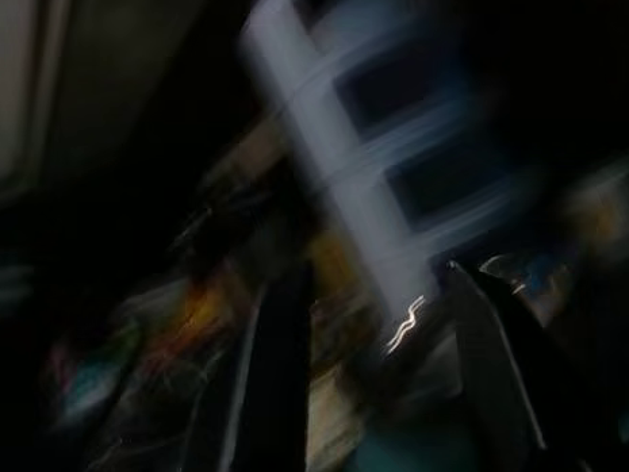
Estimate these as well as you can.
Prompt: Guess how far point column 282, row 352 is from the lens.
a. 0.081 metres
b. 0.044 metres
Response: a

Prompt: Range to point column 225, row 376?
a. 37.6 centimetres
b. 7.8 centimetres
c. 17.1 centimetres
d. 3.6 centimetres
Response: b

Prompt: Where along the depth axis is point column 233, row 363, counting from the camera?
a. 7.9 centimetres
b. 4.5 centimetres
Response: a

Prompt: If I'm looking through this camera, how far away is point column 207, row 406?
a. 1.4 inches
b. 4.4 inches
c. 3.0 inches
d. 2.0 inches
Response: c

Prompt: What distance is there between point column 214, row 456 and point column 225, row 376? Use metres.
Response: 0.011 metres

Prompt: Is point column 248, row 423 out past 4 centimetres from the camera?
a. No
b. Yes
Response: b

